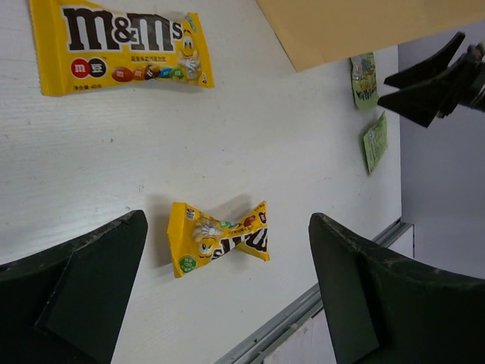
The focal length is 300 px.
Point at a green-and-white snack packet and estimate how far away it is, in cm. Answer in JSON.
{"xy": [376, 136], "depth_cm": 56.6}
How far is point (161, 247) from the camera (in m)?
0.266
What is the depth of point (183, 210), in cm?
25.2
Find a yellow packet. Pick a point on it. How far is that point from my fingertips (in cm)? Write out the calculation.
Where the fingertips would meet: at (226, 218), depth ≈ 14.9 cm
Yellow packet: at (93, 47), depth ≈ 19.8 cm
Ahead = object depth - fingertip depth = 19.8 - 14.9 = 4.9 cm
Right of the fingertips ≈ -9.1 cm
Down from the fingertips ≈ -10.9 cm
Straight-line distance = sqrt(ahead^2 + right^2 + down^2) = sqrt(4.9^2 + (-9.1)^2 + (-10.9)^2) = 15.0 cm
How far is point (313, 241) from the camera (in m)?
0.142
